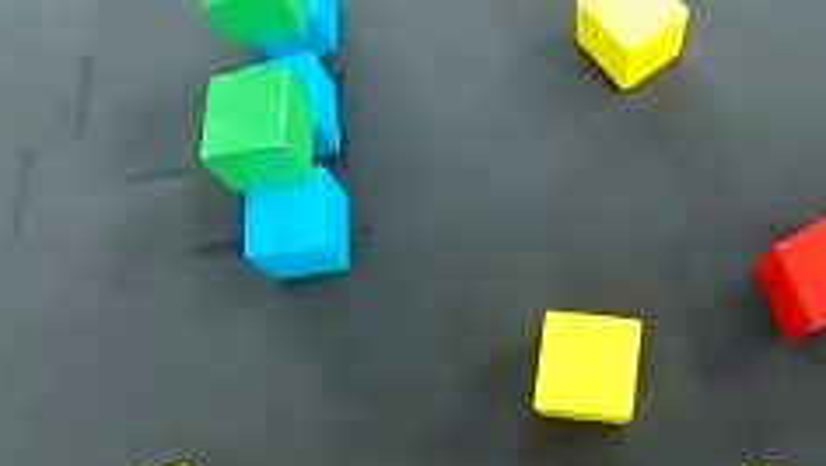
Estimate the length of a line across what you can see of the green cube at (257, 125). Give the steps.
True size ≈ 3.9 cm
Edge pixels: (257, 68), (257, 187)
Size in the image = 187 - 68 = 119 px
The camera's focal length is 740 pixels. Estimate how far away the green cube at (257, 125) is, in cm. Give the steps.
Distance from the camera = focal length · true size / size in the image = 740 · 3.9 / 119 = 24.3 cm
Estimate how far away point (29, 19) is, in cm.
34.3
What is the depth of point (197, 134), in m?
0.298
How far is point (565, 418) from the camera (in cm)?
23.9
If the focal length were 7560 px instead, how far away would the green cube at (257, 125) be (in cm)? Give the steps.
Distance from the camera = focal length · true size / size in the image = 7560 · 3.9 / 119 = 247.8 cm
